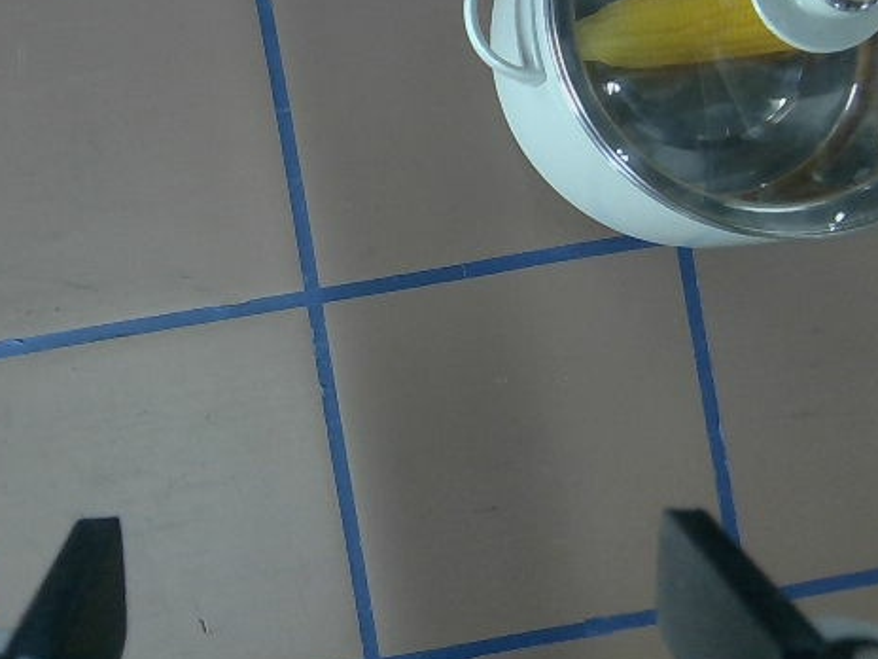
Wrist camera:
- In the approach direction, what's the distance between the fingertips and the pot at (614, 169)? Round it.
- 0.28 metres
- Tell me the sideways offset of the pot at (614, 169) relative to the end effector. Round it.
- 0.14 metres to the right
